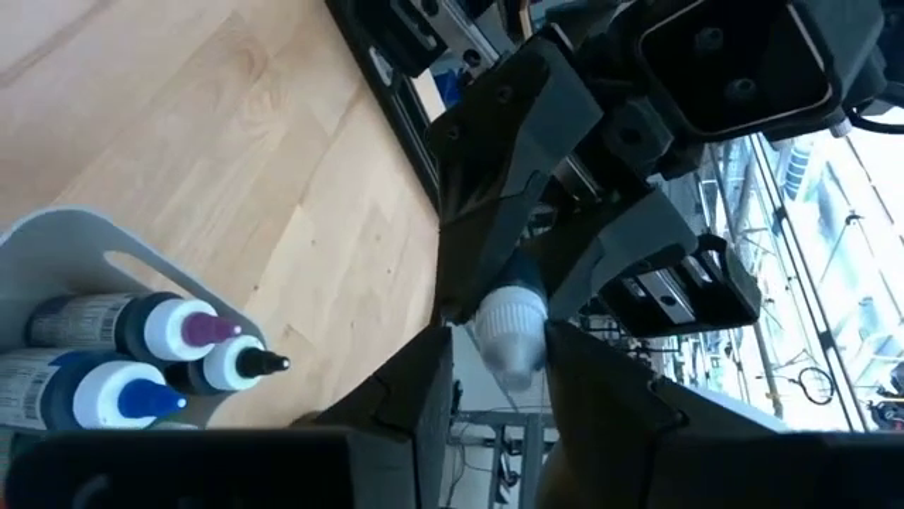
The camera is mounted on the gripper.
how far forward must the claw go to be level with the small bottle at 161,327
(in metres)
Roughly 0.072 metres.

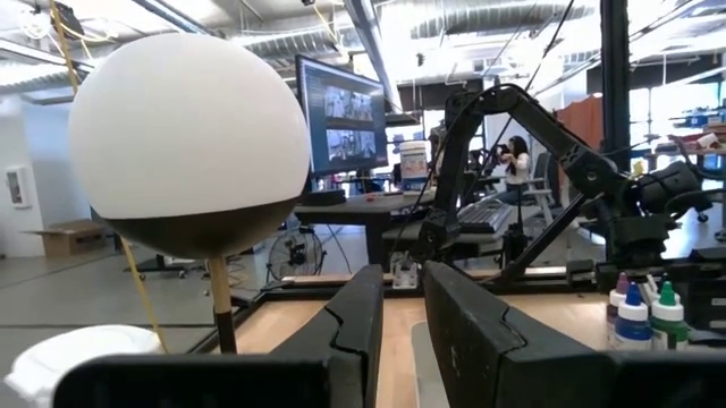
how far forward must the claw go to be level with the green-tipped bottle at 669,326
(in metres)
Roughly 0.234 metres.

